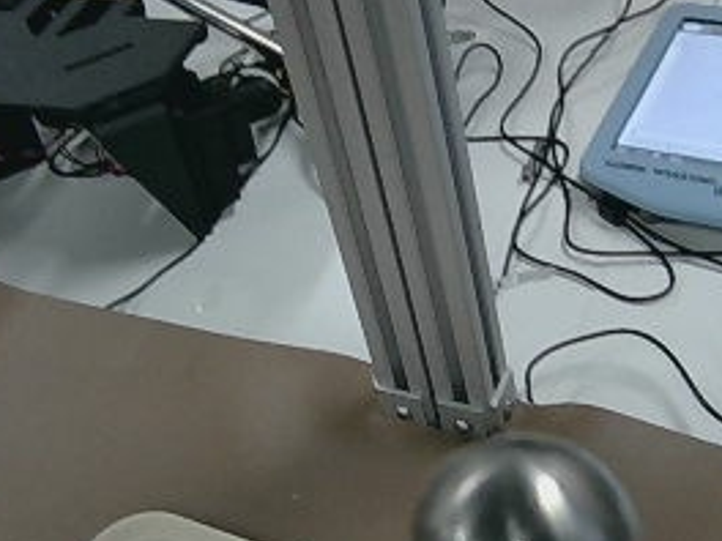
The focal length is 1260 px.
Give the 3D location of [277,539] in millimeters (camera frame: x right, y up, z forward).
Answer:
(-41, -133, 628)

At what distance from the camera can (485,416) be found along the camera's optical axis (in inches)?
24.93

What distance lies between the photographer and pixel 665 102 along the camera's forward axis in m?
0.923

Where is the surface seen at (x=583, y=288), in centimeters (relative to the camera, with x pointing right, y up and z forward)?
(15.0, -1.2, 84.8)

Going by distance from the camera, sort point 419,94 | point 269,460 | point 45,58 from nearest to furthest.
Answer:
point 419,94 → point 269,460 → point 45,58

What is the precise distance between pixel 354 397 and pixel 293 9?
254 millimetres

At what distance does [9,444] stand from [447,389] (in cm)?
25.5

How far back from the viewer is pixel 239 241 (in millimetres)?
951

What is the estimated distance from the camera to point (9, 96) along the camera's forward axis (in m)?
0.916

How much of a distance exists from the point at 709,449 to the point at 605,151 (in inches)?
13.12

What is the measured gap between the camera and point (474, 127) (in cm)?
99.4

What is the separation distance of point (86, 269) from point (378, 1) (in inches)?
21.58

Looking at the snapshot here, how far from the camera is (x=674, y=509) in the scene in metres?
0.595

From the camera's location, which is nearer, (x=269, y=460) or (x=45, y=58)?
(x=269, y=460)

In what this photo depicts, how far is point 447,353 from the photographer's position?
61.0 centimetres

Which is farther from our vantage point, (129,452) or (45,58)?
(45,58)

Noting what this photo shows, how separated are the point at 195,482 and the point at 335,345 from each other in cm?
21.3

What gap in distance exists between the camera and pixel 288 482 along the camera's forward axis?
25.66 inches

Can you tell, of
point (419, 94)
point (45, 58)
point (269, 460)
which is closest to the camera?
point (419, 94)

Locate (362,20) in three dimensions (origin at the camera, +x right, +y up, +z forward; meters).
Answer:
(0.001, 0.095, 0.479)

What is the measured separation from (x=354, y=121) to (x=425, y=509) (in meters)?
0.411

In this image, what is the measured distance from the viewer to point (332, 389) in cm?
68.5
